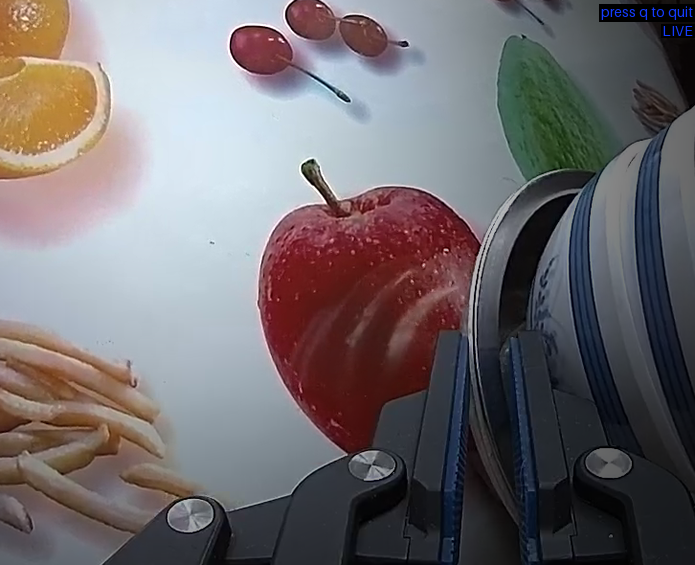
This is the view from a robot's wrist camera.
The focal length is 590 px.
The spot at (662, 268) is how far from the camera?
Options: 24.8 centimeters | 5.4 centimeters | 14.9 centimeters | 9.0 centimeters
9.0 centimeters
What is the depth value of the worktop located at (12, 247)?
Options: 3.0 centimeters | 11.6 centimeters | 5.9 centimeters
11.6 centimeters
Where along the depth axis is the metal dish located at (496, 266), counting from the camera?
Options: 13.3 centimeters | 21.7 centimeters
13.3 centimeters
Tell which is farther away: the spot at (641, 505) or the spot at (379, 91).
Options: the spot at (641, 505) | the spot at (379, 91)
the spot at (379, 91)
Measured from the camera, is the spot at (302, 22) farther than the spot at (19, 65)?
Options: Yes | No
Yes
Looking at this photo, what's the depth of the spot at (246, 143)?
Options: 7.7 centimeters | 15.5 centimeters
15.5 centimeters
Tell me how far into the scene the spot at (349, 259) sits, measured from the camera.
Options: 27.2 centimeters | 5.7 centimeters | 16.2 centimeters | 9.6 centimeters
16.2 centimeters
